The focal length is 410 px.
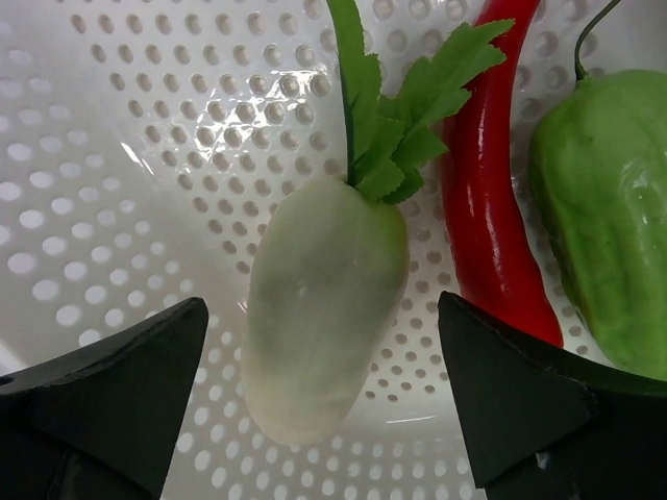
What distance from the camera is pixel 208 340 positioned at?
0.635 feet

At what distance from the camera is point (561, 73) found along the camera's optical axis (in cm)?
13.8

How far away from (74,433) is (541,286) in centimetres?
14.8

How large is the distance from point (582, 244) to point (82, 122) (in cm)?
19.1

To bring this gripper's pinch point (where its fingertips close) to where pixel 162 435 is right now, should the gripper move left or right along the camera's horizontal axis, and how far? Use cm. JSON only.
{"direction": "left", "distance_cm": 4.2}

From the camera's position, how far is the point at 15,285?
134mm

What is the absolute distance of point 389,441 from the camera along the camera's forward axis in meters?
0.221

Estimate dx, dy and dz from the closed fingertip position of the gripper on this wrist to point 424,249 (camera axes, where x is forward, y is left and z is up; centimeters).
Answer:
(2.8, -4.3, 2.1)

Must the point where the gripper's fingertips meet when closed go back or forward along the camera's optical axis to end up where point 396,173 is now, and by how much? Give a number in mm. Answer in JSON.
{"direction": "back", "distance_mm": 33}

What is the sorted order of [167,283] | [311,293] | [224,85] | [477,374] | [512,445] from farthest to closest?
[167,283] > [224,85] > [311,293] > [477,374] > [512,445]

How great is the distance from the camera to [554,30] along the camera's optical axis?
0.133m

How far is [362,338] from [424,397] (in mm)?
92

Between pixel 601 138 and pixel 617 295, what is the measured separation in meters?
0.049

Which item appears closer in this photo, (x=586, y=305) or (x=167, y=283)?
(x=586, y=305)

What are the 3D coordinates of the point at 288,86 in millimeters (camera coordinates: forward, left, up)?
(156, 18, 63)

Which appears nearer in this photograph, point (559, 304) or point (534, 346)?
point (534, 346)

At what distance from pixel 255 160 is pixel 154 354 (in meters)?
0.093

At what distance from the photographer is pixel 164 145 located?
0.176 meters

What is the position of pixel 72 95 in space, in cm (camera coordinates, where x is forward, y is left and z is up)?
(16.5, 10.7, 6.4)

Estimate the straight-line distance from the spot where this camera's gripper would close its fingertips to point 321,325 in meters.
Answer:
0.013

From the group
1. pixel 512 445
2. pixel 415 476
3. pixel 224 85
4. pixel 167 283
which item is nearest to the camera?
pixel 512 445

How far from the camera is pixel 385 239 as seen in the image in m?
0.130

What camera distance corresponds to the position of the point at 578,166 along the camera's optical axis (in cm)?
11.4

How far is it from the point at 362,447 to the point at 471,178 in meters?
0.158

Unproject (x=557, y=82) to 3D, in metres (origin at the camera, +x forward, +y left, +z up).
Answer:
(0.139, -0.076, 0.058)

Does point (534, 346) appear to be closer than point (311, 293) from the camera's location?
Yes

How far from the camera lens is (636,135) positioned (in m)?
0.106
